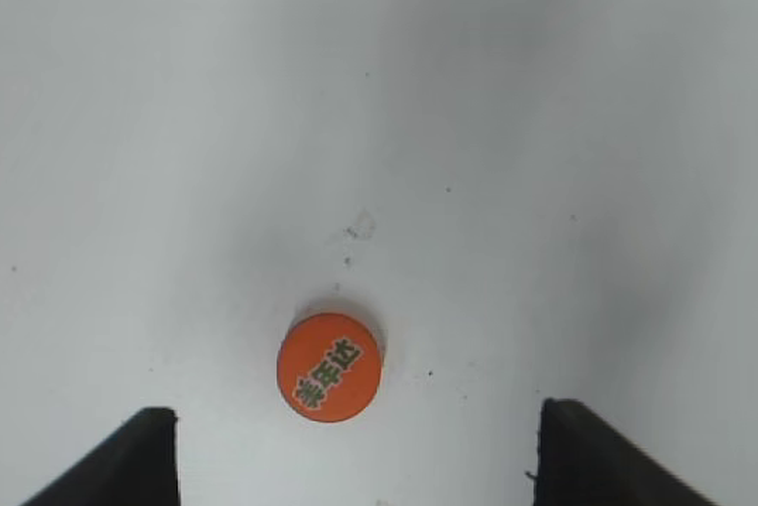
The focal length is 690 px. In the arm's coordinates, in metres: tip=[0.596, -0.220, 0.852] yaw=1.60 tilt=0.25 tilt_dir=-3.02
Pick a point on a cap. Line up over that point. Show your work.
Cap: at (328, 365)
Where the gripper would land: (363, 370)
Gap right in the image ≈ -0.010 m
Gap up in the image ≈ 0.001 m
Image right, in the arm's axes = (cos(yaw), sin(yaw)) = (cos(1.60), sin(1.60)) = (-0.029, 1.000)
Image up, in the arm's axes = (-sin(yaw), cos(yaw)) = (-1.000, -0.029)
Move = gap right · image right + gap up · image up = -0.010 · (-0.029, 1.000) + 0.001 · (-1.000, -0.029) = (-0.001, -0.010) m
Goal = tip + move = (0.596, -0.220) + (-0.001, -0.010) = (0.595, -0.230) m
Distance to move = √((-0.001)² + (-0.010)²) = 0.010 m
Lined up already (within 0.02 m)? 0.010 < 0.02, so yes
